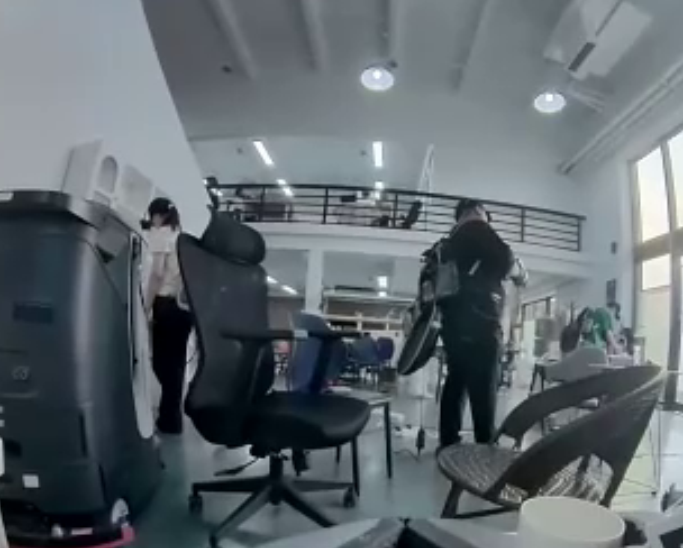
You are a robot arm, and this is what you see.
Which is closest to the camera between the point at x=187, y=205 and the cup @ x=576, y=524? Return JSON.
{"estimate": "cup @ x=576, y=524"}
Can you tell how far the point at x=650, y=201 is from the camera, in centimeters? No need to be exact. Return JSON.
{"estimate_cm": 430}
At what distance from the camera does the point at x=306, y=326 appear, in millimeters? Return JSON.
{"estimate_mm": 1510}
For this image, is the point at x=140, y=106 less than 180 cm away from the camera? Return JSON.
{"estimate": false}
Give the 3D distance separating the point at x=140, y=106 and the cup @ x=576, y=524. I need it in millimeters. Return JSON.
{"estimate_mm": 3510}
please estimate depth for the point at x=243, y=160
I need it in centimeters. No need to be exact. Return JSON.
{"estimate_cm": 707}
